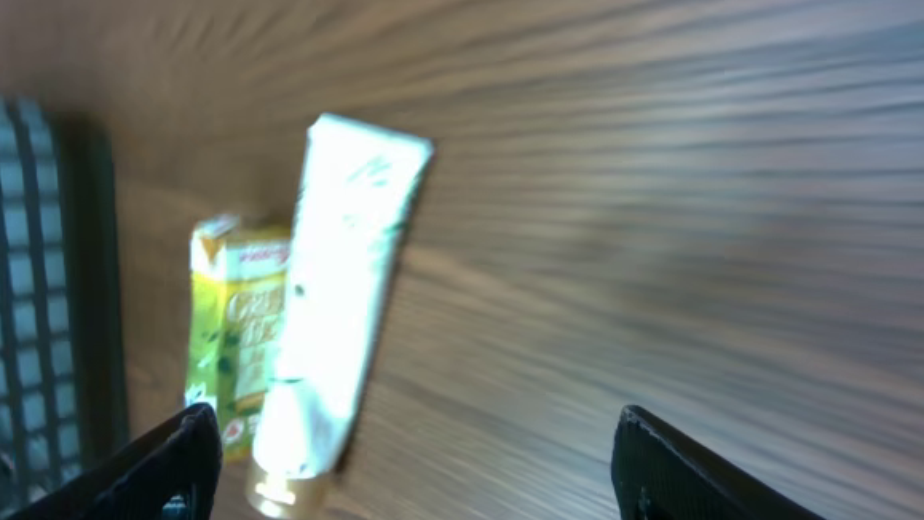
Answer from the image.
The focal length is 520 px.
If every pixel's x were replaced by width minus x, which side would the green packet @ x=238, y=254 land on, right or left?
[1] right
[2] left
1
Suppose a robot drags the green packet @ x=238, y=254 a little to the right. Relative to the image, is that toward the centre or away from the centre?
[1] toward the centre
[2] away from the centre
1
